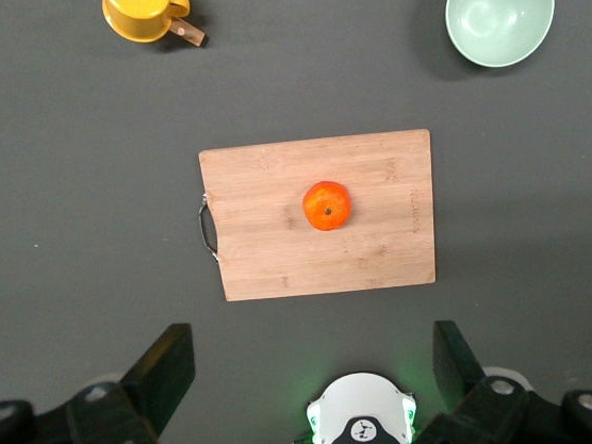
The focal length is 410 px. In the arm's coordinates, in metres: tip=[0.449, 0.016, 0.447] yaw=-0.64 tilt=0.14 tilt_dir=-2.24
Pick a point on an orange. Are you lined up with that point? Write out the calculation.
Orange: pixel (327, 203)
Going straight down, the gripper lands at: (334, 165)
Gap right in the picture ≈ -0.009 m
Gap up in the picture ≈ -0.043 m
Picture right, in the arm's axes = (cos(yaw), sin(yaw)) = (cos(-0.64), sin(-0.64)) = (0.802, -0.597)
Picture up, in the arm's axes = (-sin(yaw), cos(yaw)) = (0.597, 0.802)
Move = gap right × picture right + gap up × picture up = -0.009 × (0.802, -0.597) + (-0.043) × (0.597, 0.802) = (-0.033, -0.029) m
Goal = tip + move = (0.449, 0.016) + (-0.033, -0.029) = (0.416, -0.013) m
Distance to move = √((-0.033)² + (-0.029)²) = 0.044 m
Lined up (within 0.02 m)? 0.044 ≥ 0.02, so no
